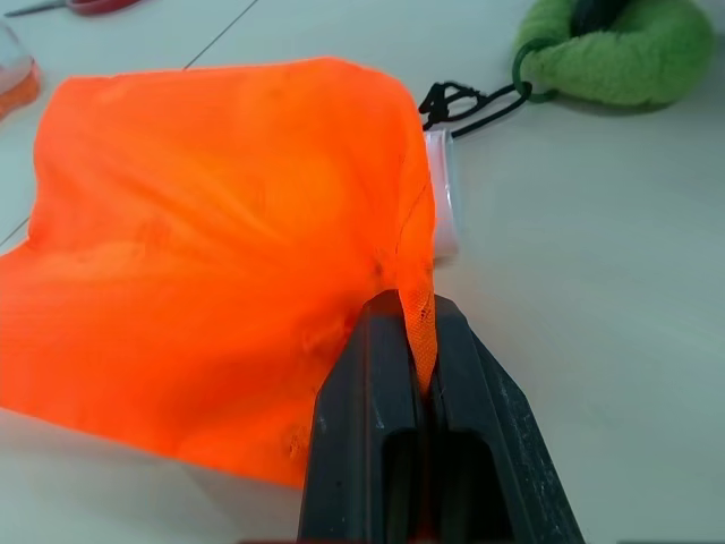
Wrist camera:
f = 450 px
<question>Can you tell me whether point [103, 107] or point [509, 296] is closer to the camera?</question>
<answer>point [509, 296]</answer>
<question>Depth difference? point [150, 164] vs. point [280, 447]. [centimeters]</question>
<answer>4.5 cm</answer>
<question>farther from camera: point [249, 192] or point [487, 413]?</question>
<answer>point [249, 192]</answer>
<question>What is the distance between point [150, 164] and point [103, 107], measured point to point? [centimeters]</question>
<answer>3.9 cm</answer>
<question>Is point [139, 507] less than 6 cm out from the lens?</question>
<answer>no</answer>
